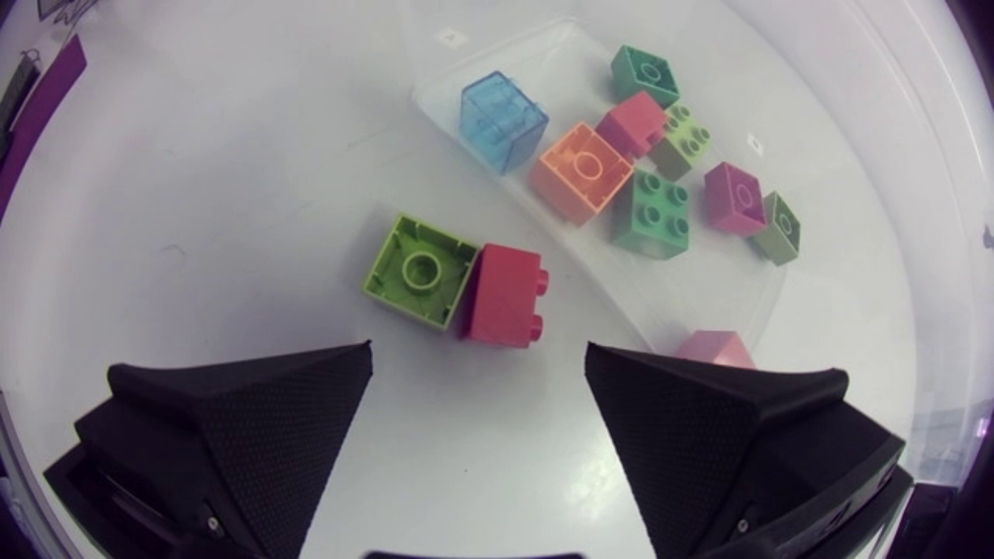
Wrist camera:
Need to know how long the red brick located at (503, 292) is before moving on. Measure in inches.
About 1.2 inches
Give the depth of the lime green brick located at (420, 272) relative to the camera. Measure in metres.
About 0.124 metres
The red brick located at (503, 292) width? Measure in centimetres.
About 2.0 centimetres
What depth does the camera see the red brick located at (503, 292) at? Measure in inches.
About 4.3 inches
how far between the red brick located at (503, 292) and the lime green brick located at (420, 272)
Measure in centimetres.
About 3.2 centimetres
